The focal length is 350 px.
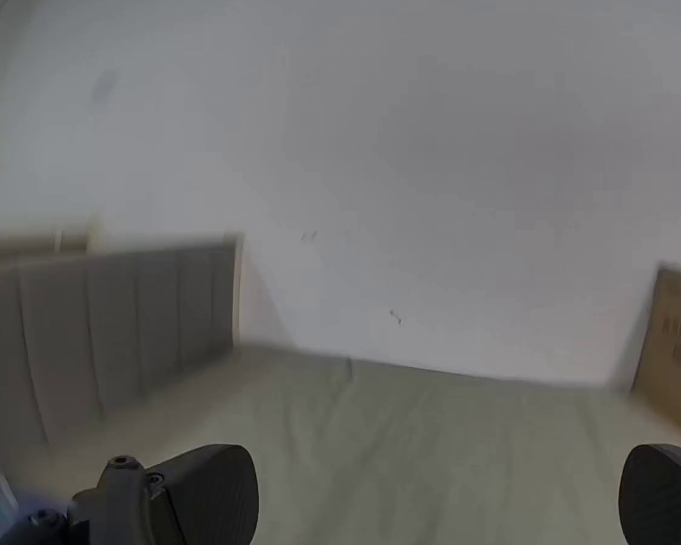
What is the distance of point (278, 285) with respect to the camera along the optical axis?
123.4cm

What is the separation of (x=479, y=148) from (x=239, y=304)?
3.295 ft

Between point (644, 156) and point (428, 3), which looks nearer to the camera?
point (644, 156)

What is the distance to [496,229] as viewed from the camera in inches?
39.95

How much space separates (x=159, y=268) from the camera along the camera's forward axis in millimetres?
846

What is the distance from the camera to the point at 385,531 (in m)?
0.426

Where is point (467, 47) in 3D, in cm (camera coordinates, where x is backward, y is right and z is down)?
(-97.9, 38.1, -78.5)

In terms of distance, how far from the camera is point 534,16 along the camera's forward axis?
89.0cm

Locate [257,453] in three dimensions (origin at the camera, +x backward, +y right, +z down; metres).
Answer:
(-0.623, -0.182, 0.346)

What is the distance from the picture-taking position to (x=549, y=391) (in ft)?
2.983

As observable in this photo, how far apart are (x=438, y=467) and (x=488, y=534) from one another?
19.5cm

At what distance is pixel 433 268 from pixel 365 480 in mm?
707

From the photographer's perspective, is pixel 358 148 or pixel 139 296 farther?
pixel 358 148

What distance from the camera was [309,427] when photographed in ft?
2.405

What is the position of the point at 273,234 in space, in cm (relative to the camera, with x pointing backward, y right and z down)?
(-122.4, -24.0, -13.4)

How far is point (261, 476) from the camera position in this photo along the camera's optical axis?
55.4cm

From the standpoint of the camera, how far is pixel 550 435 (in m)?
0.661

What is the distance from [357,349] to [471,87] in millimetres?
968

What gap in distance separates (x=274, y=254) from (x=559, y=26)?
4.340ft

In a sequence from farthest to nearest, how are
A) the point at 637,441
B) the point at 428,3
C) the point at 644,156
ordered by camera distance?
the point at 428,3
the point at 644,156
the point at 637,441

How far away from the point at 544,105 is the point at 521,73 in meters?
0.140

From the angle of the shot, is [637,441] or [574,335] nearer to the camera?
[637,441]

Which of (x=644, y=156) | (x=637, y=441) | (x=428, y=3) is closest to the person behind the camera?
(x=637, y=441)
